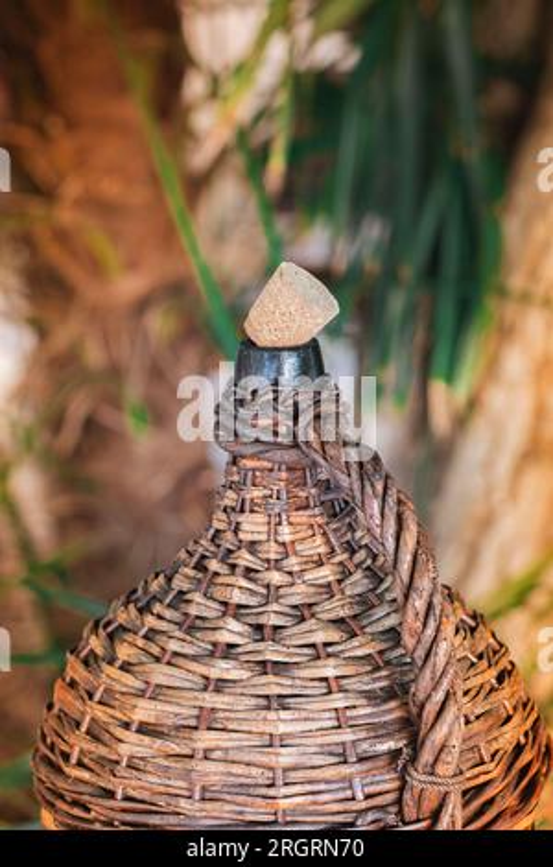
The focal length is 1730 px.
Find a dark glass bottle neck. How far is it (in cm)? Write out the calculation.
Pixel: (279, 362)
Endpoints: (236, 362), (321, 362)
Apparent size = 321 - 236 = 85 px
Real size: about 3.9 cm
Depth = focal length * real size / apparent size = 1730 * 3.9 / 85 = 79.4 cm
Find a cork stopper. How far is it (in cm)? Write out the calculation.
Pixel: (290, 308)
Endpoints: (251, 338), (323, 285)
Apparent size = sqrt((323 - 251)^2 + (338 - 285)^2) = 89 px
Real size: about 4.0 cm
Depth = focal length * real size / apparent size = 1730 * 4.0 / 89 = 77.8 cm
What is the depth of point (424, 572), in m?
0.758
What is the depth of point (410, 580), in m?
0.757
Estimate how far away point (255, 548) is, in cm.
79.1
